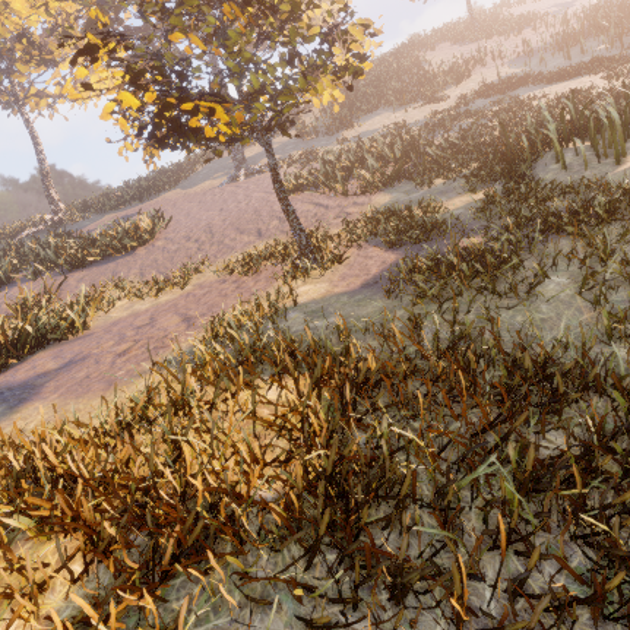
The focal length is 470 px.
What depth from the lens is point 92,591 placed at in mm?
2897

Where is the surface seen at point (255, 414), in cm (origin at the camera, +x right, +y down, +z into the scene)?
(-53, 84, 416)

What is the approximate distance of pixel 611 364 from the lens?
3891 mm

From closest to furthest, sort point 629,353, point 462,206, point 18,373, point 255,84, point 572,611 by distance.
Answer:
point 572,611, point 629,353, point 255,84, point 18,373, point 462,206

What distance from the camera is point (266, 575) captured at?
8.81 feet

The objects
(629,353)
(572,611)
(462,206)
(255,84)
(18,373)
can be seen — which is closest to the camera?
(572,611)

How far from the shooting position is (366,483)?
122 inches

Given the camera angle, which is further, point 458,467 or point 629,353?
point 629,353

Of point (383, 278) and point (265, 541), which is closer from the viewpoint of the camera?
point (265, 541)

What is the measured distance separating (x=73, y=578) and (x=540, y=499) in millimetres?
2901

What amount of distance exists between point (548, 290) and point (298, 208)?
10.1 m

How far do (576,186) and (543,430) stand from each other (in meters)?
6.63

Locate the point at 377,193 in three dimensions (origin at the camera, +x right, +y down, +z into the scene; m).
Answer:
(1.77, -3.50, 13.07)

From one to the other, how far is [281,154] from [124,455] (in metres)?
26.6

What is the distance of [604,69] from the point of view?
18974 mm

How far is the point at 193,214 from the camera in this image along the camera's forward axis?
63.4 ft

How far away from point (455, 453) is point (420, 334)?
1348 millimetres

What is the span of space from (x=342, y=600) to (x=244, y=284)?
791 cm

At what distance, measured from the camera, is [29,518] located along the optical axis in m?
3.67

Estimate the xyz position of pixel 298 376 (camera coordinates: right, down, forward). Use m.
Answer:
(-0.17, 0.57, 4.66)

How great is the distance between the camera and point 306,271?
851 cm

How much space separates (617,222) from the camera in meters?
6.38

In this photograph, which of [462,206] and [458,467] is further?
[462,206]
